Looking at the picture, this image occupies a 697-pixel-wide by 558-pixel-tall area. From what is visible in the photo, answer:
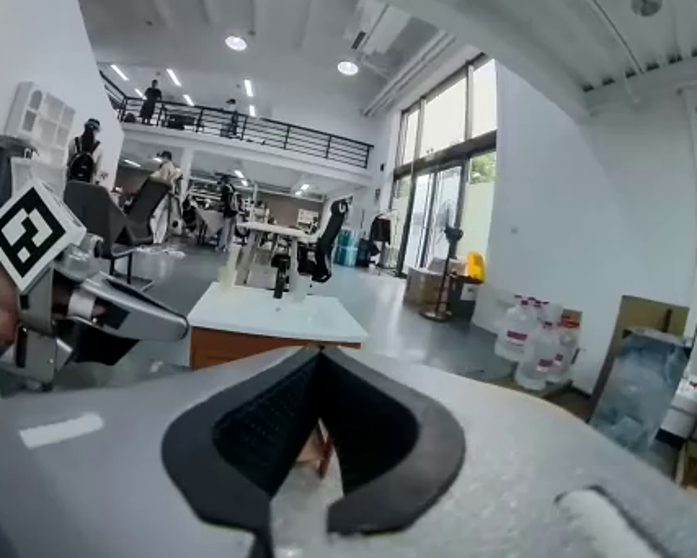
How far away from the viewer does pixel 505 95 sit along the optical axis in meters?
2.50

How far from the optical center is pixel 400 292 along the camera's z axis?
13.039 feet

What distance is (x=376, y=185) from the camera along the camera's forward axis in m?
6.15

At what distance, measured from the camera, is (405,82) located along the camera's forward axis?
14.472 feet

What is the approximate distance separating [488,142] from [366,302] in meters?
3.01

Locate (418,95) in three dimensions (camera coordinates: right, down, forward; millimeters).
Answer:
(1789, -4290, 4798)

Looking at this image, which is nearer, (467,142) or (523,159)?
(523,159)

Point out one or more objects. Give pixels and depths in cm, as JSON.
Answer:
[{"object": "cabinet", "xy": [271, 314], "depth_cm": 92.0}]

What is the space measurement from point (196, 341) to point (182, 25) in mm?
7834

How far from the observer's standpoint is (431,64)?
368.7cm

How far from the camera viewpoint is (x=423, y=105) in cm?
473.7

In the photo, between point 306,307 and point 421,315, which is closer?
point 306,307

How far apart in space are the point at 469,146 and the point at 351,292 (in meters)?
3.07

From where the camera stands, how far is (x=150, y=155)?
4.95m

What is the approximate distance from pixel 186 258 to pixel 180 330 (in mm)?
3700

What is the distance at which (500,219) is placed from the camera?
9.297ft

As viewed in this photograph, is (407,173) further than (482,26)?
Yes

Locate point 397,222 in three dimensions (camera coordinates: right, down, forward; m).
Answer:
(1.159, -1.290, 5.621)
